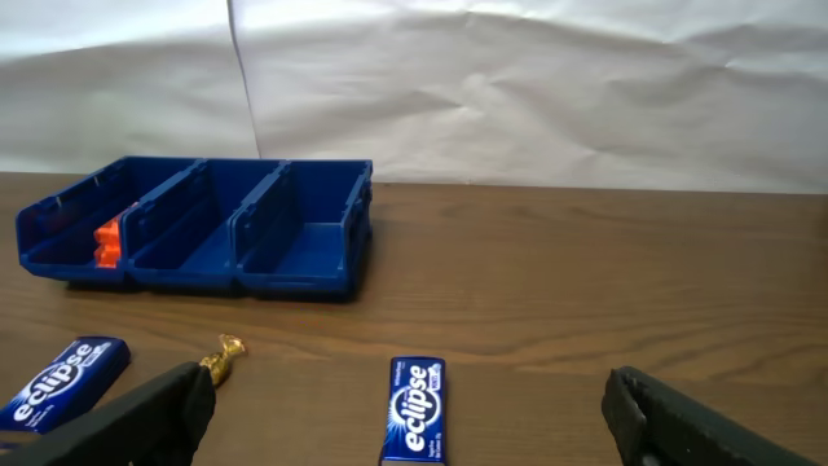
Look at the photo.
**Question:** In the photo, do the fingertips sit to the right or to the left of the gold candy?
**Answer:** right

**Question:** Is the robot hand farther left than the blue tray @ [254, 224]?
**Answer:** no

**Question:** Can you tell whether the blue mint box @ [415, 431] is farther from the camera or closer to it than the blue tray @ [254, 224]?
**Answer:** closer

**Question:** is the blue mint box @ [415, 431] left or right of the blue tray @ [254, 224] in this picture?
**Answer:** right

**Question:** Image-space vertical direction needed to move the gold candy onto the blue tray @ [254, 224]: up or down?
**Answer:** up

